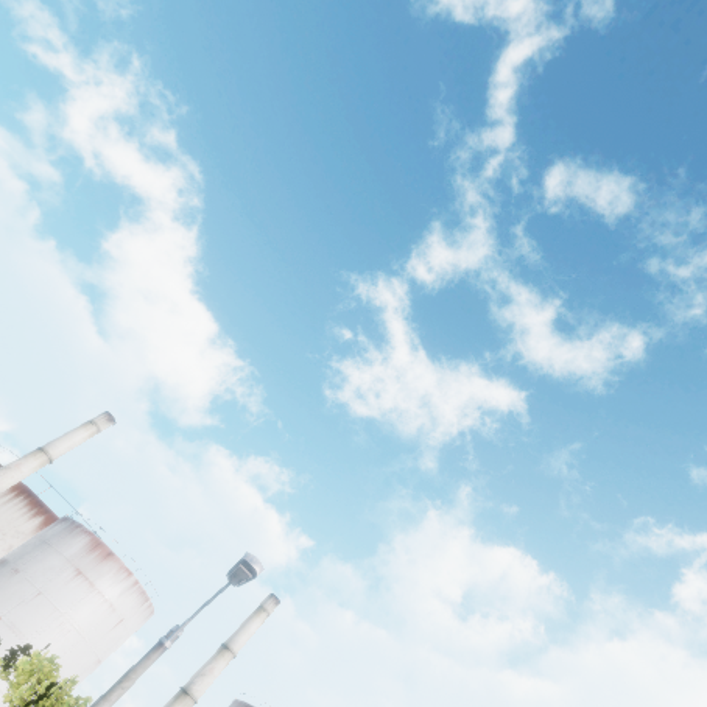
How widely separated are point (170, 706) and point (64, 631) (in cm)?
1099

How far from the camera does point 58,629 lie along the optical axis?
40801mm

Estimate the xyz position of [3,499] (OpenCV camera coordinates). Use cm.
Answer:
(-5092, 2254, 7722)

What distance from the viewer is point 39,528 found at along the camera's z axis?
76.3m

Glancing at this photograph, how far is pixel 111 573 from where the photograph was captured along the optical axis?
4440 centimetres

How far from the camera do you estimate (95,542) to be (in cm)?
4540

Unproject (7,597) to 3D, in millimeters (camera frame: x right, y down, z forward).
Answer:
(-27403, 20005, 40867)

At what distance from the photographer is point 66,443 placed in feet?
160

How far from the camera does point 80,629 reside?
1645 inches

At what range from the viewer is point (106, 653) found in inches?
1742

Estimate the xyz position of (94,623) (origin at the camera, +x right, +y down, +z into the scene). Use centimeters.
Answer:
(-2186, 2355, 4255)

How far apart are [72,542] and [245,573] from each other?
144 feet

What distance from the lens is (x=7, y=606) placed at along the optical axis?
4039 cm

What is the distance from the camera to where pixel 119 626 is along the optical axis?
1743 inches
